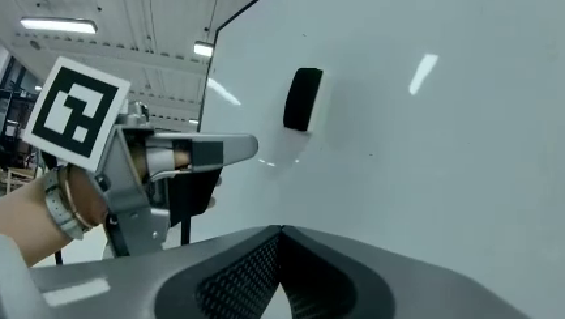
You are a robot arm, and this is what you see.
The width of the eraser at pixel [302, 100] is 73 mm.
